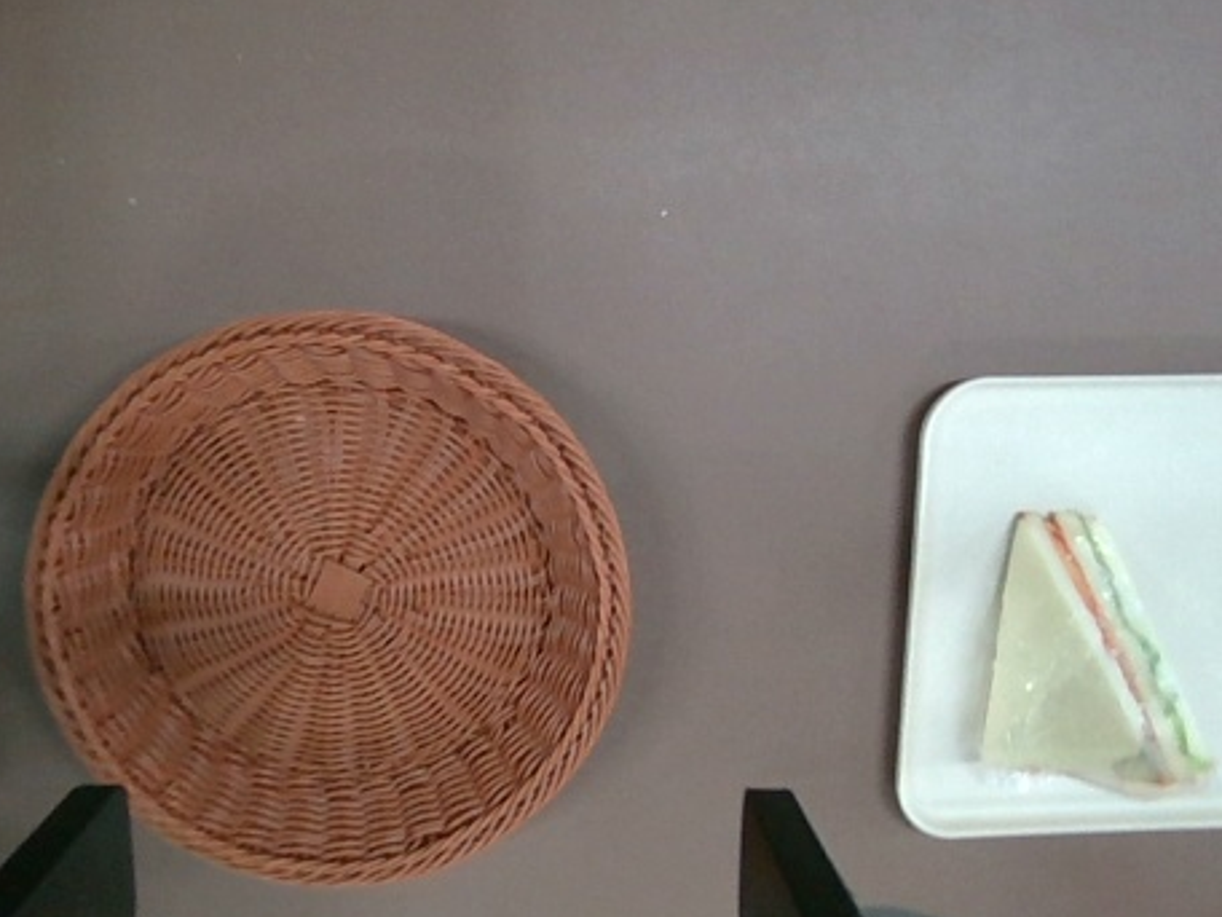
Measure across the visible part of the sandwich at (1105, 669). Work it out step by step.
Physical size ≈ 12.5 cm
Edges: (1092, 785), (1119, 559)
Size in pixels = sqrt((1119 - 1092)^2 + (785 - 559)^2) = 228 px
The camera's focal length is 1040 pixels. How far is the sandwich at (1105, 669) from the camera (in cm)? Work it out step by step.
Depth = focal length * physical size / size in pixels = 1040 * 12.5 / 228 = 57.0 cm
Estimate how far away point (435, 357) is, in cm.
48.3
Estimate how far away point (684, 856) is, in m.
0.601
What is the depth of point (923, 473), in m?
0.557
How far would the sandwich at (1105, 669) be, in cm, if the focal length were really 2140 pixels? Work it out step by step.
Depth = focal length * physical size / size in pixels = 2140 * 12.5 / 228 = 117.3 cm
